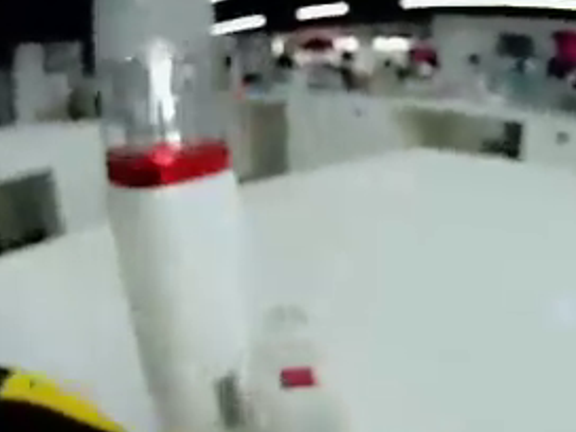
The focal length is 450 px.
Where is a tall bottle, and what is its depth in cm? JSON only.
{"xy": [176, 219], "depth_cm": 13.7}
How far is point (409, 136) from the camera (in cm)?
254.9
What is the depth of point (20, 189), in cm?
156.5
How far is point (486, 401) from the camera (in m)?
0.203
